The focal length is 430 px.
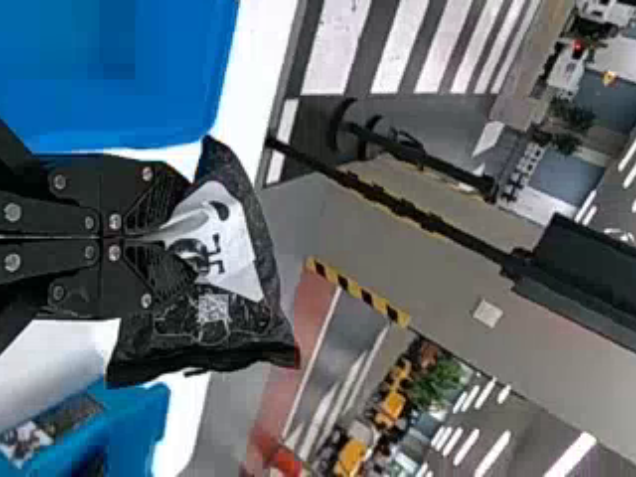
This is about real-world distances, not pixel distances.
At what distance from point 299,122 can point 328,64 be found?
11.82 inches

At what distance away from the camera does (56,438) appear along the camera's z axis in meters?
0.43

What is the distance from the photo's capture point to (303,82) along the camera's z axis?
6.261ft

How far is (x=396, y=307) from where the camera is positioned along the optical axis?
2645mm

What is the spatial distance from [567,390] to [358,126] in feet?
6.03

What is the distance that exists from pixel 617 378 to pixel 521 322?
0.51 m

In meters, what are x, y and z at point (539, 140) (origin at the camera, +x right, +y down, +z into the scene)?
(5.951, -2.645, 11.257)

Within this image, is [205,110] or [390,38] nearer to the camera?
[205,110]

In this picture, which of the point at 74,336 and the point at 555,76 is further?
the point at 555,76

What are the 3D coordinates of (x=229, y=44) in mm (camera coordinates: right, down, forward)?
(-68, -151, 335)

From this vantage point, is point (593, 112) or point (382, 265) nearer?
point (382, 265)

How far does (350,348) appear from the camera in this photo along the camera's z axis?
561.8cm

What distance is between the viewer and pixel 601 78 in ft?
34.17

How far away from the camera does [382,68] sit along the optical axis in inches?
97.66

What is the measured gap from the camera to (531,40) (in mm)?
5924

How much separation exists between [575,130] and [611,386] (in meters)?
10.89

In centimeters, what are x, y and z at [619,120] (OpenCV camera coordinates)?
(758.1, -298.3, 1043.5)

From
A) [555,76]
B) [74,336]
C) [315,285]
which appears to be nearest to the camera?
[74,336]

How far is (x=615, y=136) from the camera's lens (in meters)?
10.56

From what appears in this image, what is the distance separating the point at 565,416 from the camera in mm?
2281

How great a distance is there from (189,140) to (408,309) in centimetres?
240.1

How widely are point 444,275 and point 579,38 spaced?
777.4 cm

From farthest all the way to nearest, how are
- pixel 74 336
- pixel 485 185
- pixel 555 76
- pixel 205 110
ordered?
pixel 555 76, pixel 485 185, pixel 74 336, pixel 205 110
